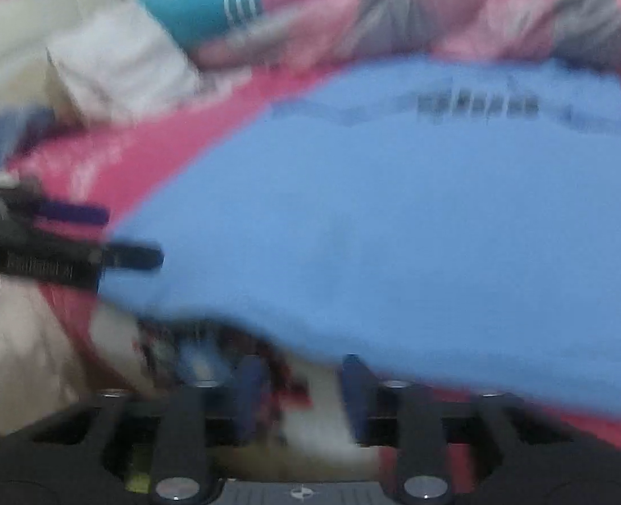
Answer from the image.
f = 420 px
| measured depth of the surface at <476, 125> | 0.38 m |
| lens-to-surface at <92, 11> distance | 1.09 m |
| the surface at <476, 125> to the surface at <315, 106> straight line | 0.20 m |
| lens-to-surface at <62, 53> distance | 0.62 m |
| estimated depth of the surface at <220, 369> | 0.24 m |
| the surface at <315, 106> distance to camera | 0.49 m |
